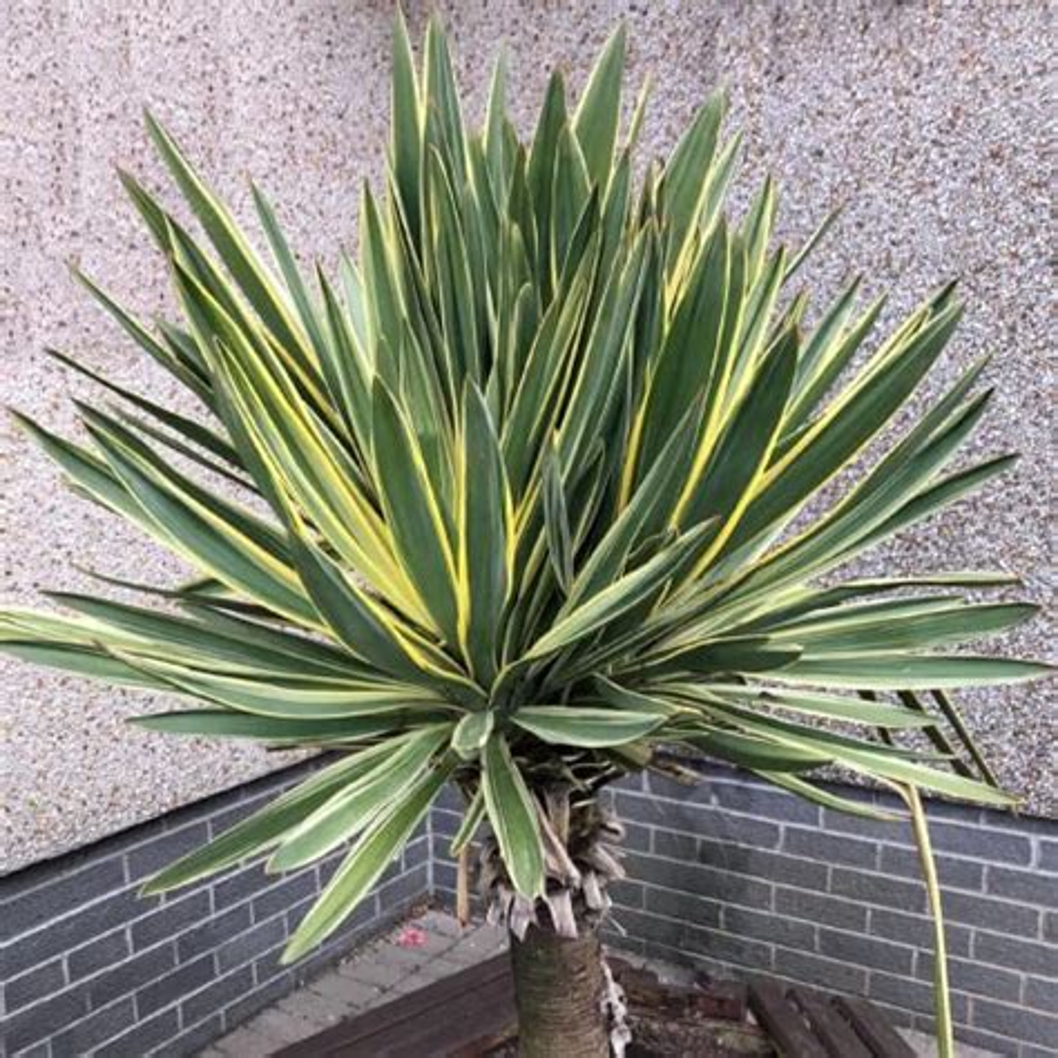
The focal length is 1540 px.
line length the spot at <3, 829> to the grey brick at <699, 880> (m): 0.92
depth of the spot at <811, 184> (m): 1.92
the grey brick at <699, 880> distance from viewpoint (m): 2.12
the spot at <735, 570> observed depth (m): 1.30
